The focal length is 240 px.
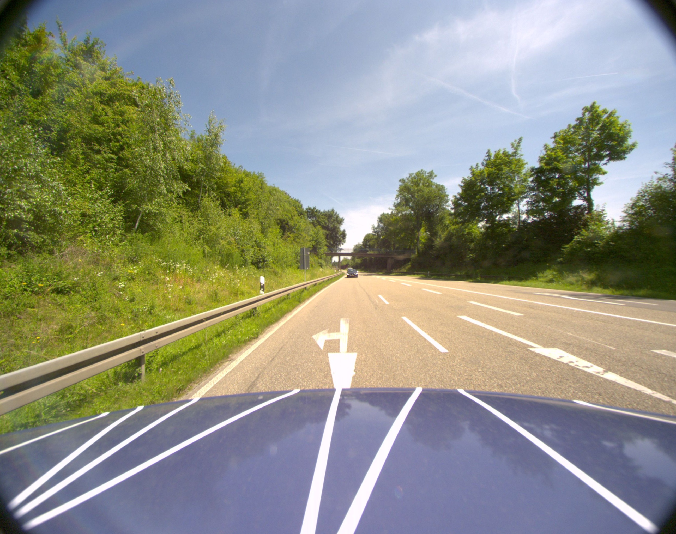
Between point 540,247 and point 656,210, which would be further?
point 540,247

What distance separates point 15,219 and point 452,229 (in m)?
41.6

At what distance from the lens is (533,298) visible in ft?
36.7

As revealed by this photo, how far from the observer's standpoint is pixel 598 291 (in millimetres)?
13744

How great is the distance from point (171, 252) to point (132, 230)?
2.56 meters

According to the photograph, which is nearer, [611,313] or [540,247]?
[611,313]

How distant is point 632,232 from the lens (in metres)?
16.3

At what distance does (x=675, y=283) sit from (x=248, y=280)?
950 inches

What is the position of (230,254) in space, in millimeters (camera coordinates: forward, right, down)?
(16030, -7315, -1010)

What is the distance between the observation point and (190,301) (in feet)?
28.6

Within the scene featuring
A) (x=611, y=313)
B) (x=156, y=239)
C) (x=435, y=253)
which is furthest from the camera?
(x=435, y=253)

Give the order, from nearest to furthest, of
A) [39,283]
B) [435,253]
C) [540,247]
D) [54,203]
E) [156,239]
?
[39,283] → [54,203] → [156,239] → [540,247] → [435,253]

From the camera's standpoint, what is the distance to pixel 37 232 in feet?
21.8

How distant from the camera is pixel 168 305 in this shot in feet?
25.4

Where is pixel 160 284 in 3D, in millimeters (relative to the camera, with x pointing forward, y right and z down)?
(9495, -7168, 601)

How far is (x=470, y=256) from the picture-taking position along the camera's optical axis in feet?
110

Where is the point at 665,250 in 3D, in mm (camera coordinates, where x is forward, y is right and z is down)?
(13855, 19070, -1123)

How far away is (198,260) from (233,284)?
2.12 meters

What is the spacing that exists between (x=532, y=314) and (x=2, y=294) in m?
13.5

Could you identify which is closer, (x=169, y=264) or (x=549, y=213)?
(x=169, y=264)

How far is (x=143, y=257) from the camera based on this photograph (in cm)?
965

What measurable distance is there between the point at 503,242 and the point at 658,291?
15173 mm

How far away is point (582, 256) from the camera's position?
18.6m
